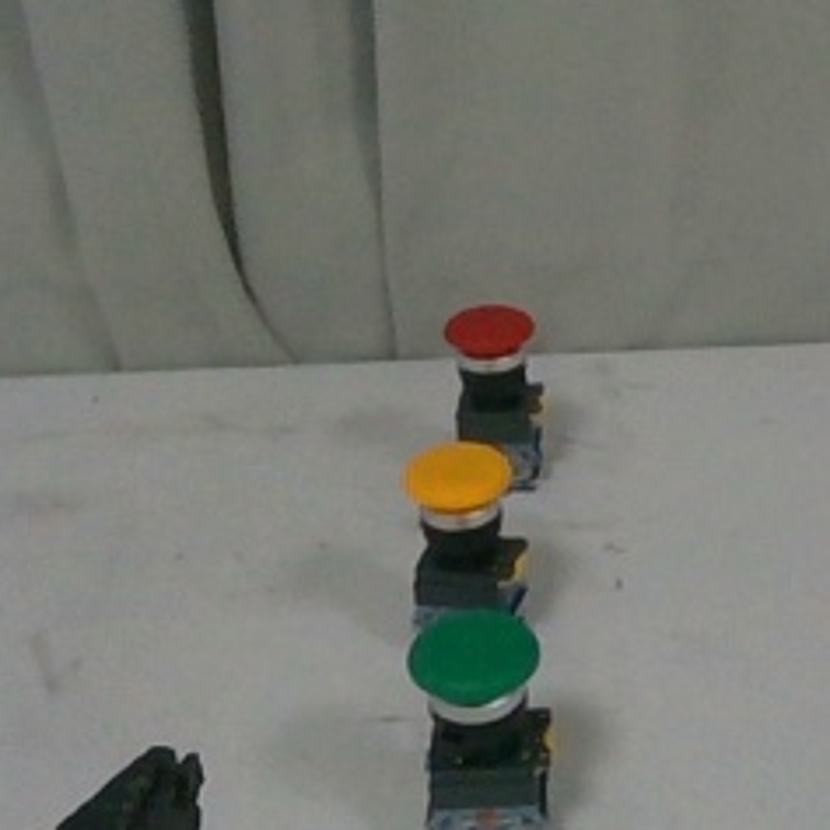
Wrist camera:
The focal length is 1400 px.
Prompt: Is the green button seen at (474, 660) a place that the red button seen at (488, 334) reaches by moving closer to the camera or farther from the camera?
Response: closer

Prompt: width of the green button seen at (474, 660) less than 0.066 m?
Response: yes

Prompt: For moving the green button seen at (474, 660) to the red button seen at (488, 334), state the direction in the image: up or down.
Response: up

Prompt: Picture-wise, does getting the yellow cap seen at (457, 478) to the red button seen at (488, 334) require moving it down or up?
Response: up

